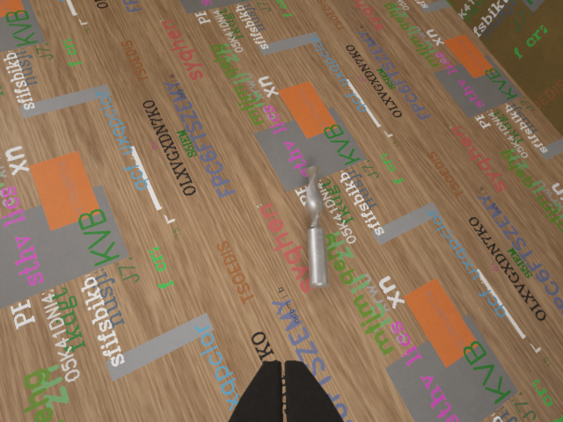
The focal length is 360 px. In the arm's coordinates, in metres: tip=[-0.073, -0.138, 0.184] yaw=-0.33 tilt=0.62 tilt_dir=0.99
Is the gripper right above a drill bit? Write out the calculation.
Drill bit: at (316, 233)
Where the gripper would land if lowered vertically: (251, 365)
Gap right in the image ≈ 0.042 m
Gap up in the image ≈ 0.078 m
Image right, in the arm's axes = (cos(yaw), sin(yaw)) = (cos(-0.33), sin(-0.33)) = (0.946, -0.324)
Image up, in the arm's axes = (-sin(yaw), cos(yaw)) = (0.324, 0.946)
Move = gap right * image right + gap up * image up = 0.042 * (0.946, -0.324) + 0.078 * (0.324, 0.946) = (0.065, 0.060) m
New position = tip + move = (-0.073, -0.138) + (0.065, 0.060) = (-0.008, -0.078) m
Distance to move = sqrt(0.065^2 + 0.060^2) = 0.088 m
Lined up (within 0.02 m)? 0.088 >= 0.02, so no
